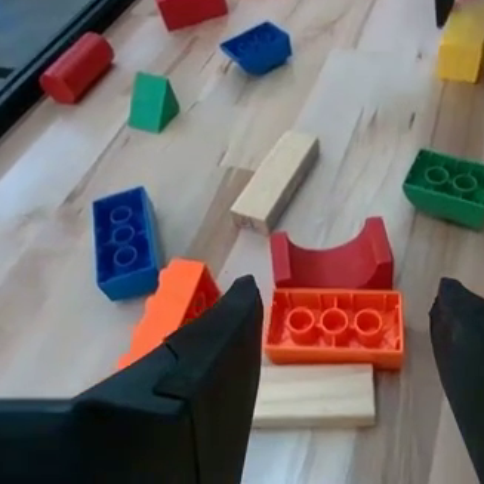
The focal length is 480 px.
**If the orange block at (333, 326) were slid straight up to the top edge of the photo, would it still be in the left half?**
No.

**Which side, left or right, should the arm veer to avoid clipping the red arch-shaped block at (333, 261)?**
Left.

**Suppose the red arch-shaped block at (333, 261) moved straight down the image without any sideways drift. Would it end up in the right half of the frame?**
Yes.

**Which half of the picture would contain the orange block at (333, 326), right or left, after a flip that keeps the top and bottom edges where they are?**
Left.

